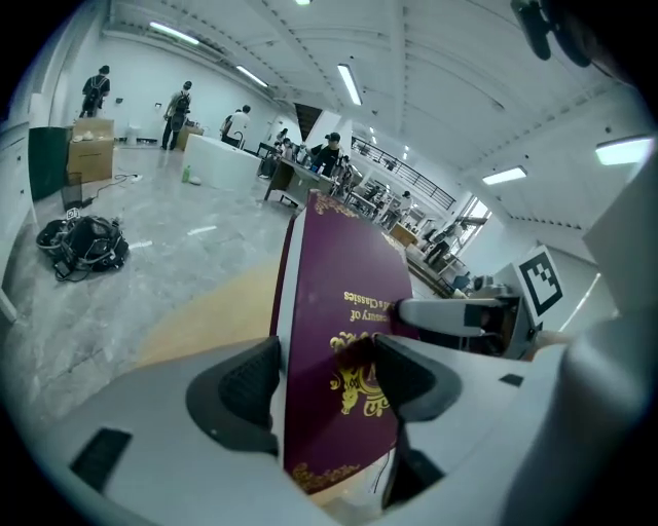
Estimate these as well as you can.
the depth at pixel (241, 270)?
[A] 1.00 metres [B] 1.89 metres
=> A
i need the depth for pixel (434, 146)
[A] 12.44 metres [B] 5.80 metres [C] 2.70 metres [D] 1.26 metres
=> C
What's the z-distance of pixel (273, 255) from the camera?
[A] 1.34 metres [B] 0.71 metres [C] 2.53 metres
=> A
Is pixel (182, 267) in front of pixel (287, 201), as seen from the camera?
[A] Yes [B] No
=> A
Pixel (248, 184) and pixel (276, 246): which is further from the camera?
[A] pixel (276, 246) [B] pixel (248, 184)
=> B
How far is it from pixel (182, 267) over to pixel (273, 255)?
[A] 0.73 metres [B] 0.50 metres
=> A
